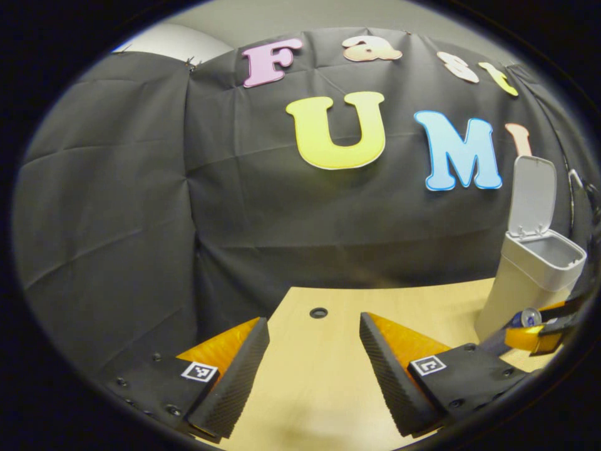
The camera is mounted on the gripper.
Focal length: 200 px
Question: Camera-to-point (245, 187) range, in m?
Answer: 0.957

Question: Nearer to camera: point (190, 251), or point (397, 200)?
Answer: point (397, 200)

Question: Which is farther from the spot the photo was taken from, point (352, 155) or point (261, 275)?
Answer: point (261, 275)

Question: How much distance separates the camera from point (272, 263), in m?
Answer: 1.022

